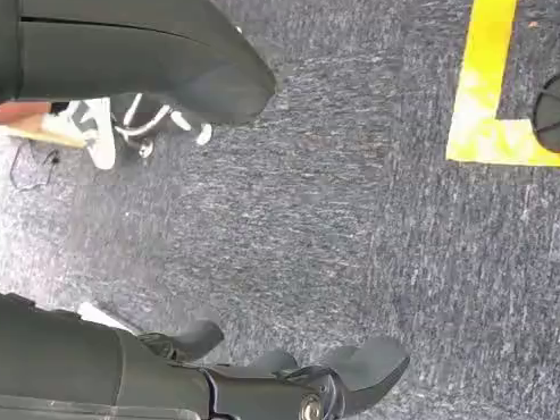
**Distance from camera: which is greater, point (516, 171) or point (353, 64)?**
point (353, 64)

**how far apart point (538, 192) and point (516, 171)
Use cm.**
4

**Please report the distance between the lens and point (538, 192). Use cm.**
60

